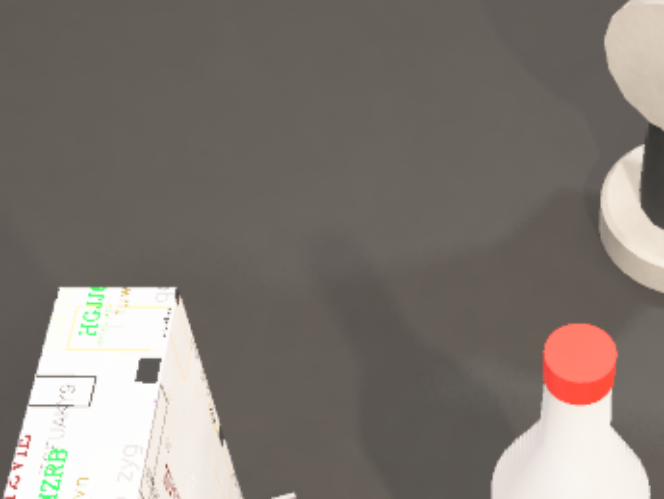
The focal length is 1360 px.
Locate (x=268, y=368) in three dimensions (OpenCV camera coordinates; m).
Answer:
(-0.043, 0.082, 0.939)

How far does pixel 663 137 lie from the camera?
875 millimetres

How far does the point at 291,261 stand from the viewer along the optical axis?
0.998 m

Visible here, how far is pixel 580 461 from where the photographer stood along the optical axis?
1.960 ft

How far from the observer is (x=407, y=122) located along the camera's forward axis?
1.075 m

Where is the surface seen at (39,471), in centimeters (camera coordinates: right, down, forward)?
(-11.7, 8.9, 55.6)

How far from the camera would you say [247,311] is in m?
0.973

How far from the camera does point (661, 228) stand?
3.074ft

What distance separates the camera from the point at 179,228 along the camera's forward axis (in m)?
1.028

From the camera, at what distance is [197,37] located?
3.813ft

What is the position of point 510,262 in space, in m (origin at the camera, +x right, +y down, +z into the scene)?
(0.129, 0.010, 0.976)

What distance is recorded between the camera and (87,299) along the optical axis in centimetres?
60.9
